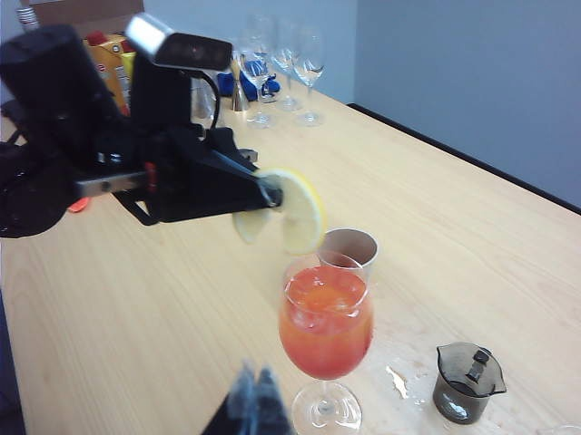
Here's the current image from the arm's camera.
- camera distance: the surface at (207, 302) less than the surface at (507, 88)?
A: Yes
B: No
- A
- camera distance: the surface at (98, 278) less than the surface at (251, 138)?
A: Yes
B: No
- A
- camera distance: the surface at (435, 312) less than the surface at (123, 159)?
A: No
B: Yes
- A
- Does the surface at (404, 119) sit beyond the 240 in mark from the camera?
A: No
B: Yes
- A
